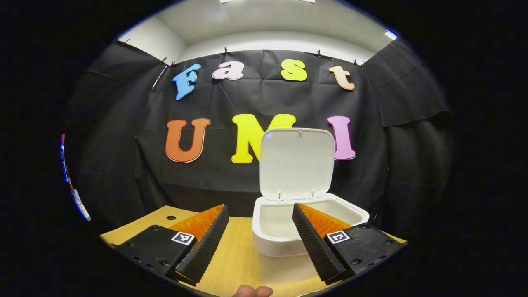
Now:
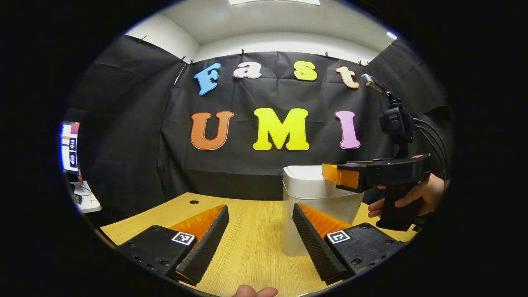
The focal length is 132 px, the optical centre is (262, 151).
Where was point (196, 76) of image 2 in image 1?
[174, 78]
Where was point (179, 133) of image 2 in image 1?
[154, 143]
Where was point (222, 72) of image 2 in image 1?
[201, 74]
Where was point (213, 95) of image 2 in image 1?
[190, 99]
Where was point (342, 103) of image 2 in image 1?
[335, 107]
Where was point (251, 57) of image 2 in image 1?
[234, 56]
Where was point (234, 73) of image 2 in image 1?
[213, 74]
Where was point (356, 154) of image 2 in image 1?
[349, 166]
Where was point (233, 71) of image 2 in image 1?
[212, 73]
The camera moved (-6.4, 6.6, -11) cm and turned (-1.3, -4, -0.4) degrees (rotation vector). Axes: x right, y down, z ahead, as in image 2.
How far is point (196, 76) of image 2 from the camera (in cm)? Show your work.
In image 1: (174, 78)
Lens distortion: too large to triangulate
Depth by eye: about 88.6 cm
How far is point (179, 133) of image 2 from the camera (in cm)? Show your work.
In image 1: (154, 143)
Lens distortion: too large to triangulate
Depth by eye: about 80.7 cm
